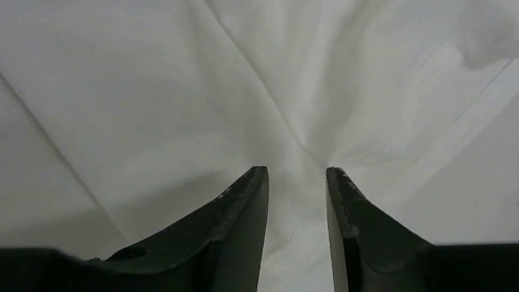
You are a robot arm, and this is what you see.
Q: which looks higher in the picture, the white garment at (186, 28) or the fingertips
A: the white garment at (186, 28)
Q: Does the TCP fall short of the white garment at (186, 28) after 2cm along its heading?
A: yep
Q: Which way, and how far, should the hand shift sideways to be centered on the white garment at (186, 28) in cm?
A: 4.0 left
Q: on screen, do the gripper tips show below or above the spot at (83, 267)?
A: above
